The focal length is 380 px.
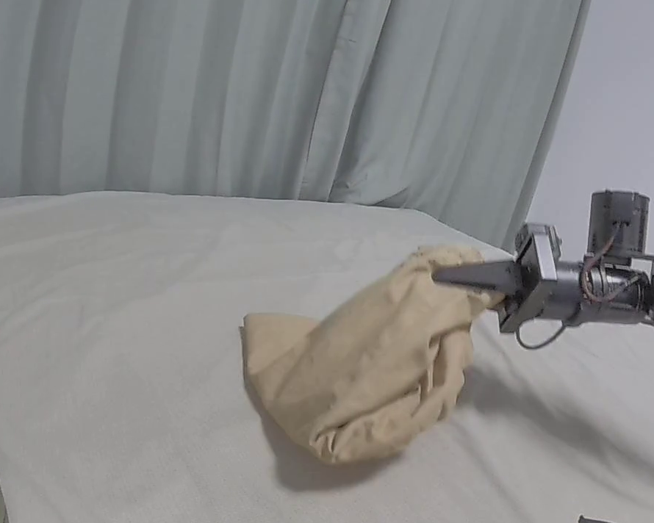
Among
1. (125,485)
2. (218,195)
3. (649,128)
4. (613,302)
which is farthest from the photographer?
(649,128)

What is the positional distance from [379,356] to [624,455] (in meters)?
0.332

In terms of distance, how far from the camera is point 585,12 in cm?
165.4

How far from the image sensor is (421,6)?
4.217 feet

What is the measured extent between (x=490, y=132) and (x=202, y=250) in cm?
152.1

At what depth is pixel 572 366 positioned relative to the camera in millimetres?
481

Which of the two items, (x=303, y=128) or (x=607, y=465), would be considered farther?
(x=303, y=128)

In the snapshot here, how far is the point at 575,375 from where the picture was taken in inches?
17.95

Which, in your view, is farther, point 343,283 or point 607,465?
point 343,283

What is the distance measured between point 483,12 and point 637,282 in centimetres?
160.0

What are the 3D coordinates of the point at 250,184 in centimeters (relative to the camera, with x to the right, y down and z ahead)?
(-25.8, -26.3, 130.7)

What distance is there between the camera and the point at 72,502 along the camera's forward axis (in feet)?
0.652

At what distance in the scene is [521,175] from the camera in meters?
1.886

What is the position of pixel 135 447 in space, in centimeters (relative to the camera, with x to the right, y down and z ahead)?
(-14.9, 13.2, 25.3)

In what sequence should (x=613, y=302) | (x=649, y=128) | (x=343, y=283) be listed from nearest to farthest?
(x=613, y=302) → (x=343, y=283) → (x=649, y=128)

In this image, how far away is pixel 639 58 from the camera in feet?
5.125

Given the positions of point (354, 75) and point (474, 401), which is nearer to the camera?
point (474, 401)

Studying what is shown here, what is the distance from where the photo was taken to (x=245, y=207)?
1.105 meters

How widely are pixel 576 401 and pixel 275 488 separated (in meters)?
0.389

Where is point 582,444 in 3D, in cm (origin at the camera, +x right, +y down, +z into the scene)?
(27.7, 19.1, 32.4)

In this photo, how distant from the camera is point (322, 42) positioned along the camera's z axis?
1225mm

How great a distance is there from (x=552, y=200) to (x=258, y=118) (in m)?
1.631

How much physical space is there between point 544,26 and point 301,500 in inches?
86.16
